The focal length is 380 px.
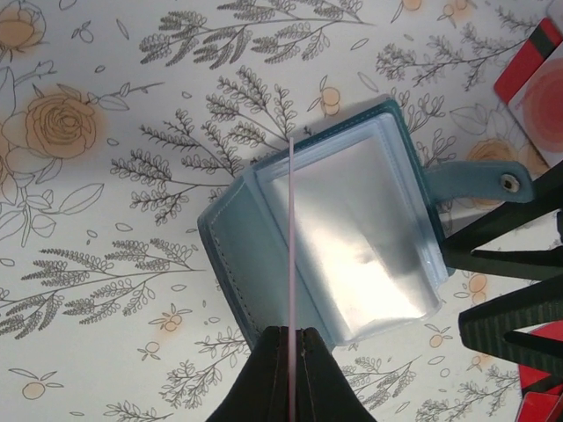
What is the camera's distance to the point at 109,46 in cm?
15.8

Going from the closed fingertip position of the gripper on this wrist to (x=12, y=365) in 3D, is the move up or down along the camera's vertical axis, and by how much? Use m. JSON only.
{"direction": "down", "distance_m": 0.032}

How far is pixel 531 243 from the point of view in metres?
0.232

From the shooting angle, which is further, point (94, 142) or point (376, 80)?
point (376, 80)

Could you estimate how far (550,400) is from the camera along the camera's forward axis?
0.826 ft

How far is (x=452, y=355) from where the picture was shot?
0.743ft

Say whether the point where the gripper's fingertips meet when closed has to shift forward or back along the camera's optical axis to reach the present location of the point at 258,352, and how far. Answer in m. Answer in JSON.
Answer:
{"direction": "back", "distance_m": 0.019}

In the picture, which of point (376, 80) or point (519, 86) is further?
point (519, 86)

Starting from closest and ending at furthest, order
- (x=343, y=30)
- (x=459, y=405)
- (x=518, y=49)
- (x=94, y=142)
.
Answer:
(x=94, y=142) < (x=343, y=30) < (x=518, y=49) < (x=459, y=405)

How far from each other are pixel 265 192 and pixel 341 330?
79 mm

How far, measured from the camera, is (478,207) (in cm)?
21.8

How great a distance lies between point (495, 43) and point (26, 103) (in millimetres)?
232

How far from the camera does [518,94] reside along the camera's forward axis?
8.41 inches

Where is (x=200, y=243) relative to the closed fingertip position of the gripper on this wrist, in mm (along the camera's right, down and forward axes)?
(-41, -19, 83)

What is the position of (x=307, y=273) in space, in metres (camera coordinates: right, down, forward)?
(0.012, 0.030, 0.182)

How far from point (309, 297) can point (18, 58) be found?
0.159 meters

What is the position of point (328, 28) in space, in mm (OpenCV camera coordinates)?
(23, -87, 181)

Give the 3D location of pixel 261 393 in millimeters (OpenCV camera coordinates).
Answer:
(-3, 29, 61)

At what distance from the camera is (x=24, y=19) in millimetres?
148

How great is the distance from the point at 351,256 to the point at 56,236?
0.431 ft

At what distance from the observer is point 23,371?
6.49 inches

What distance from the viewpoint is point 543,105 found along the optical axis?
0.218 m

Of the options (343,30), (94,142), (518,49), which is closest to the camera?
(94,142)

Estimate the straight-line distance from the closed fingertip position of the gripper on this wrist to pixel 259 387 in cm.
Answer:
3.3

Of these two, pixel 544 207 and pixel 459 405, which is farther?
pixel 459 405

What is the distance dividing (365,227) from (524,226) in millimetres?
117

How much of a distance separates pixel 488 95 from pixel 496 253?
0.088 m
